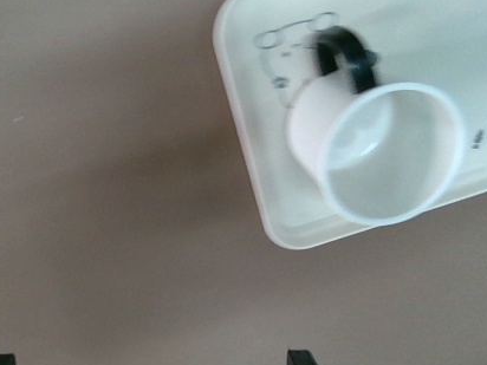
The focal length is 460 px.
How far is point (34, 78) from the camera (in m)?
0.33
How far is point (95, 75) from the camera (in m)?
0.33
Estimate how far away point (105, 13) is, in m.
0.31
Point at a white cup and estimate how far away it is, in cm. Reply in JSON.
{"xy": [383, 148], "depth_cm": 37.0}
